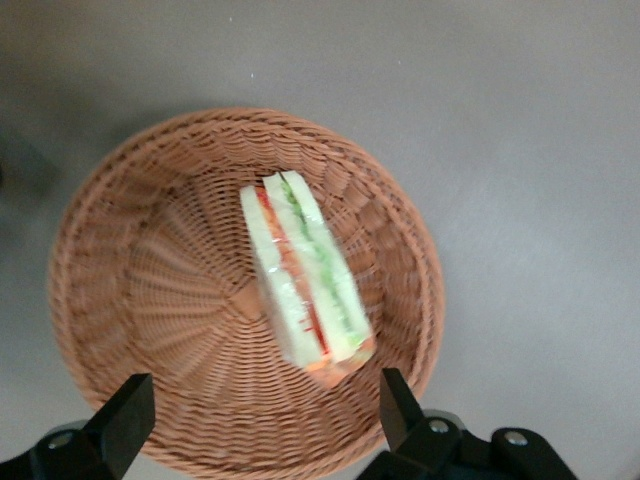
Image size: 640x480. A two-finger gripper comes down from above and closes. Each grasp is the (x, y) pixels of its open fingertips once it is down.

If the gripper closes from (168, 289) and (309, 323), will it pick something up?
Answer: No

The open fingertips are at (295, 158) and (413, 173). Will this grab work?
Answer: No

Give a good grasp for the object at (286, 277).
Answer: [[267, 340], [377, 271]]

